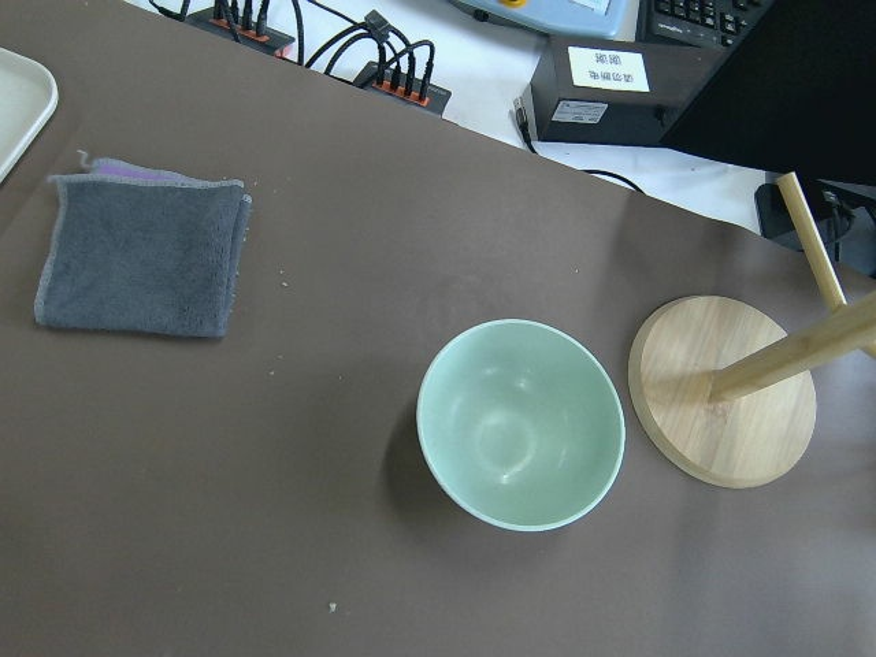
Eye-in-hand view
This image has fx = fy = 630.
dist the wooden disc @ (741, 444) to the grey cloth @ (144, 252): 18 in
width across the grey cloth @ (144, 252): 5 in
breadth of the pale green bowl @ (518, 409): 5 in
